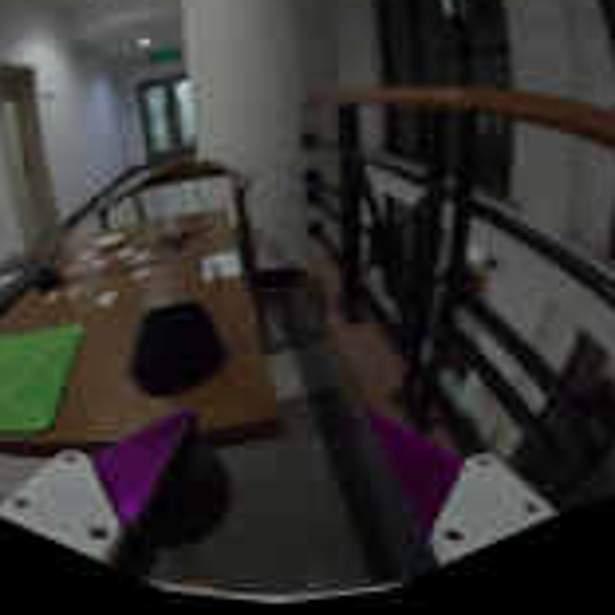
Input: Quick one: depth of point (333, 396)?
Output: 127.4 centimetres, roughly.
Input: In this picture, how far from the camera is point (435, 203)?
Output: Its depth is about 70.7 centimetres.
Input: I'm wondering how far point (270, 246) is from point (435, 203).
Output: 120.7 centimetres
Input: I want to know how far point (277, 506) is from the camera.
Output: 89.3 centimetres, roughly.
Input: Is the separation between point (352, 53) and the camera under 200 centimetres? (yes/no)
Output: no
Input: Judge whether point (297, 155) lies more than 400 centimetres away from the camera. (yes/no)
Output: no
